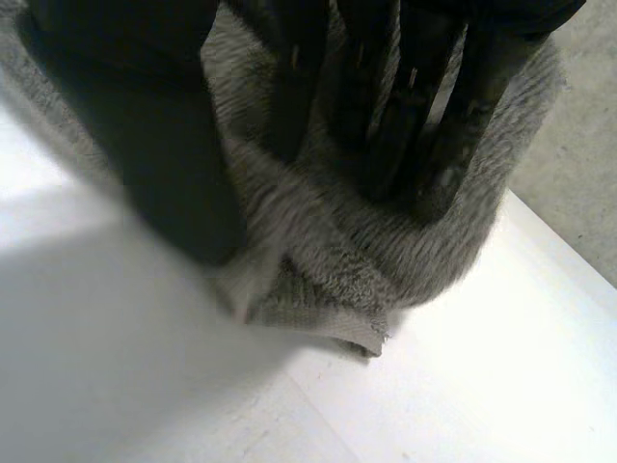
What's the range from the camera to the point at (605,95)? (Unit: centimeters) Approx. 47 centimeters.
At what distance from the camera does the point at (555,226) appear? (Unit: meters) Approx. 0.54 meters.
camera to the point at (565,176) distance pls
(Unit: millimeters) Approx. 518 millimeters.
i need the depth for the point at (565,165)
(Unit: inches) Approx. 20 inches.
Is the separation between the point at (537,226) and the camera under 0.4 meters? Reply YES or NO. NO.
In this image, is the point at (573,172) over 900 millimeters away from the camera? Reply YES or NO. NO.
